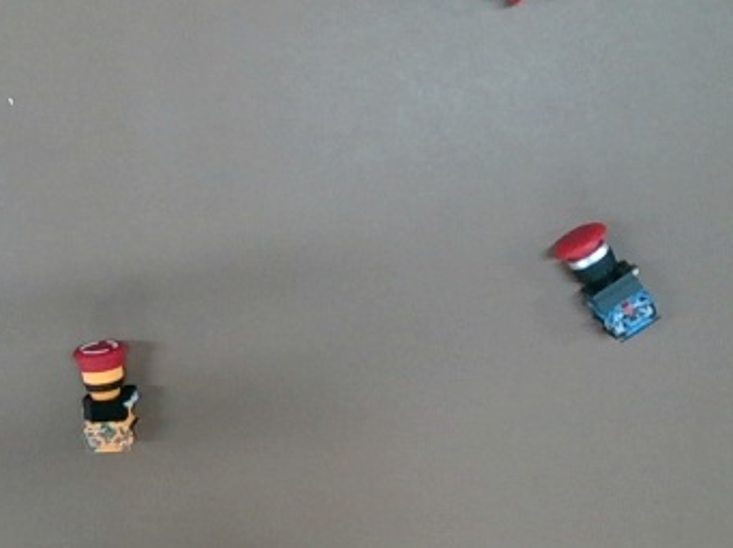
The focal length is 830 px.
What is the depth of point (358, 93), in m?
0.571
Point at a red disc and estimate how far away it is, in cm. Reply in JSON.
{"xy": [584, 240], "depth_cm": 55.7}
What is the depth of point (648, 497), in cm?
61.6
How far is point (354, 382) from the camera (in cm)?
61.1
